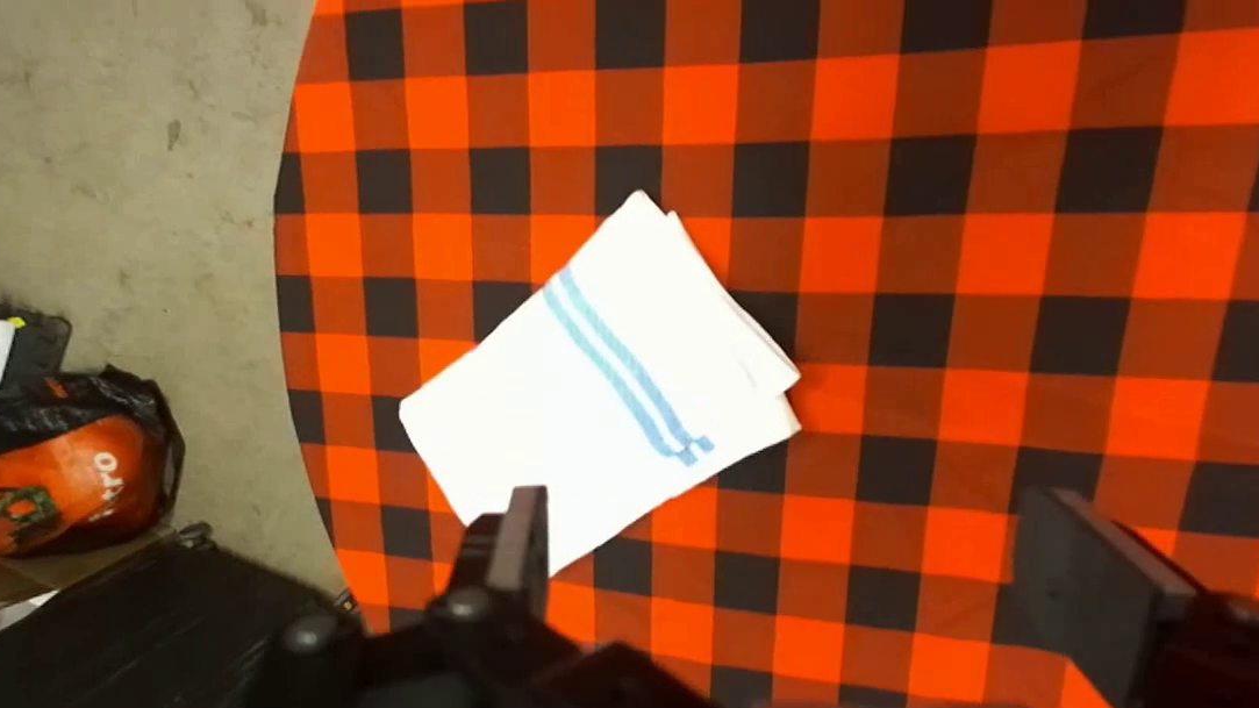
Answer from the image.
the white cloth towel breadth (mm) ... 150
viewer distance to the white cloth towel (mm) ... 521
